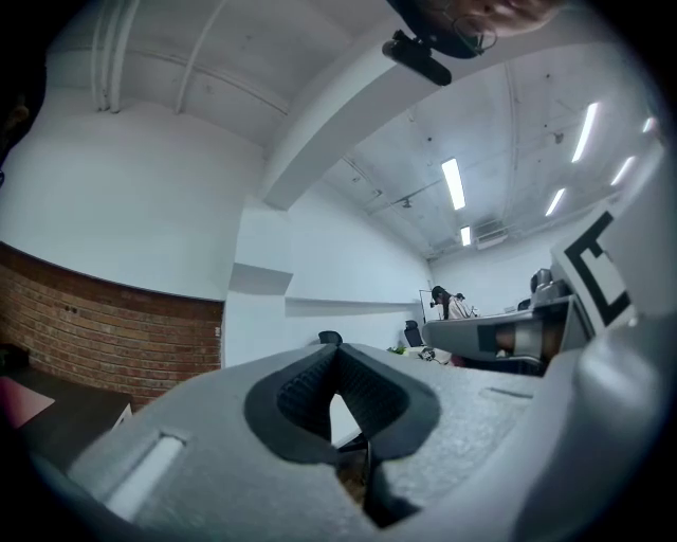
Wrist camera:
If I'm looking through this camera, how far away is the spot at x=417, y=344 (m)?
2.39
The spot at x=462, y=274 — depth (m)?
4.28
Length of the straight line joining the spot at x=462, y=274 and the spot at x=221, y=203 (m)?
5.85
